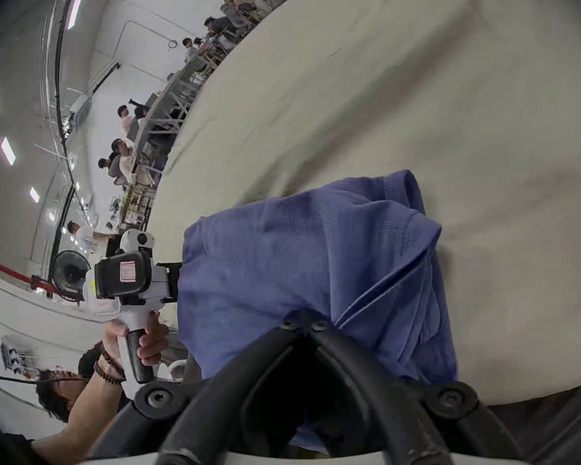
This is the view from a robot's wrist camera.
Q: What is the distance between the camera and the spot at pixel column 274, row 187?
A: About 0.211 meters.
Q: Are the camera and the spot at pixel column 234, row 46 separated by more than 1 meter?
A: Yes.
Q: Report the depth value at the spot at pixel column 380, row 72.
A: About 0.147 meters.
